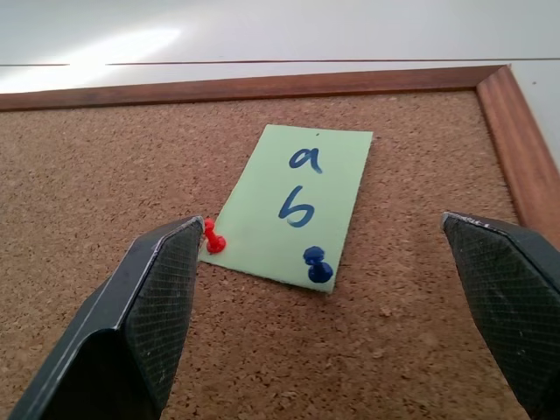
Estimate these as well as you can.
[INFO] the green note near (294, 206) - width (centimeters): 5
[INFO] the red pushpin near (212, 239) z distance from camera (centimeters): 13
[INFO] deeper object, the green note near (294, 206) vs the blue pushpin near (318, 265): green note
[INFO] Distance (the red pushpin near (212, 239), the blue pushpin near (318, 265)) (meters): 0.04
